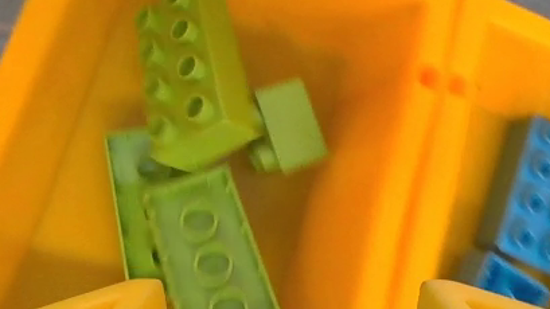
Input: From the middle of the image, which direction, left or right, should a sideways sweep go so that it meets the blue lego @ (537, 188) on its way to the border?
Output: right
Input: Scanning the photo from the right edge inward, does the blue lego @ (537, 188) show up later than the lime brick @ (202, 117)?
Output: no
